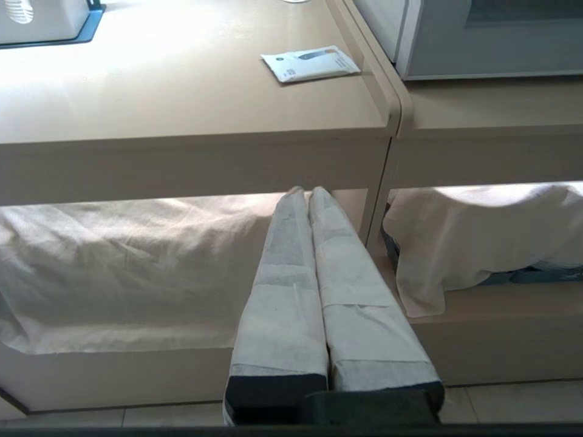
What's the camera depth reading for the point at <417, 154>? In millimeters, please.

509 mm.

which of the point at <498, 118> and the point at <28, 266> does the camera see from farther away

The point at <28, 266>.

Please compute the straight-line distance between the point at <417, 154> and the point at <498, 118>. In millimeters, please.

105 mm.

